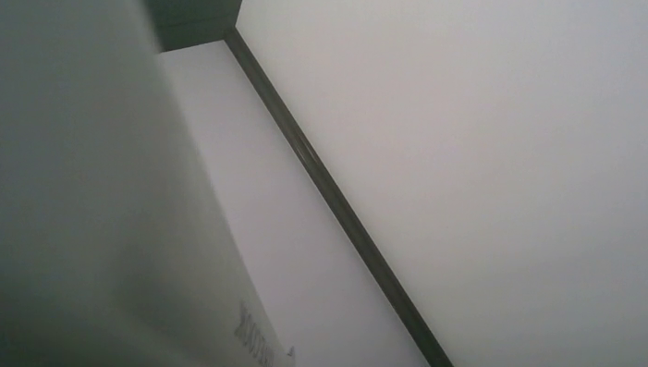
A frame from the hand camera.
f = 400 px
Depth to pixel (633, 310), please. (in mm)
485 millimeters.
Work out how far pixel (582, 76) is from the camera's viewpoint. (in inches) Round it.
17 inches.
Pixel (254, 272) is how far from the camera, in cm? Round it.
75 centimeters.
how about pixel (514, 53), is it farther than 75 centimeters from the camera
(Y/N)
N.
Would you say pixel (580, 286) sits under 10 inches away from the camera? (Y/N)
N.
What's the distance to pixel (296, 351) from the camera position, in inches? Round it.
28 inches.
